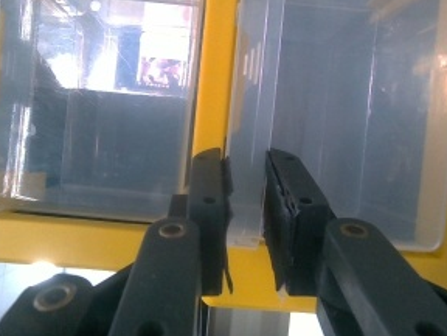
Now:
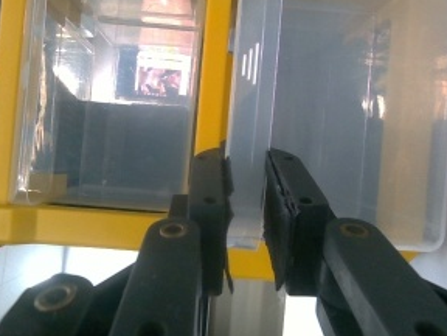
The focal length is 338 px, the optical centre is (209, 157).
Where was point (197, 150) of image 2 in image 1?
[196, 149]
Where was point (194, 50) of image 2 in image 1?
[193, 23]
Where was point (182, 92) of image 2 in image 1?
[177, 75]
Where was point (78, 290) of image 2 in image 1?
on the gripper
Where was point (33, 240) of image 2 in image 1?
out of view
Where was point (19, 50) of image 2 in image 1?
out of view
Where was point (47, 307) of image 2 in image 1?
on the gripper
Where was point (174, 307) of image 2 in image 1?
on the gripper
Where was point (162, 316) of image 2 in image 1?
on the gripper
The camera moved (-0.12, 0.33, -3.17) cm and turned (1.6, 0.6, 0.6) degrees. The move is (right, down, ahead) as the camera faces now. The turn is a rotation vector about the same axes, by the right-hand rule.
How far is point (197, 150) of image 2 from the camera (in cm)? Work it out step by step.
In image 1: (196, 149)
Lens distortion: small
Corrected for the turn = (196, 149) rotated by (-1.6, -0.6, -0.6) degrees = (192, 159)
Parallax in y = 159 − 150 = 9 px, too small to triangulate
Depth by eye ≈ 16.0 cm
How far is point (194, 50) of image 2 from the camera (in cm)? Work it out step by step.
In image 1: (193, 23)
Lens distortion: small
Corrected for the turn = (193, 23) rotated by (-1.6, -0.6, -0.6) degrees = (188, 34)
Parallax in y = 34 − 50 = -16 px
Pixels from centre = 34 − 157 = -123 px
Depth = (focal length × move down − pixels from centre × move ahead) / parallax = (338 × 0.33 − (-123) × (-3.17)) / (-16) = (111.54 − 389.91) / (-16) = -278.37 / (-16) = 17.4 cm
